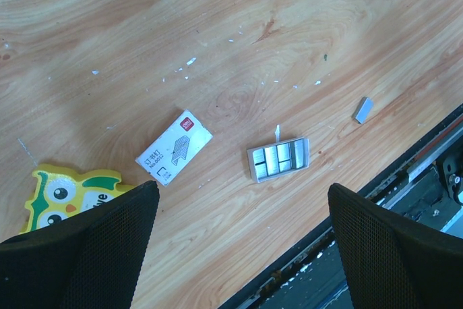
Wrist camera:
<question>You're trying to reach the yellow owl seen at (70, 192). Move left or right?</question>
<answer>left</answer>
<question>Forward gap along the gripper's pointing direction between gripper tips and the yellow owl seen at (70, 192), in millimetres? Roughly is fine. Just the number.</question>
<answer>20</answer>
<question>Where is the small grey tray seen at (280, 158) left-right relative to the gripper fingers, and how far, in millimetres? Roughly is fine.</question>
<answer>right: 34</answer>
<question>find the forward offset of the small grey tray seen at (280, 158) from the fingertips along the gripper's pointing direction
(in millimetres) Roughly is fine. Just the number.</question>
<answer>88</answer>
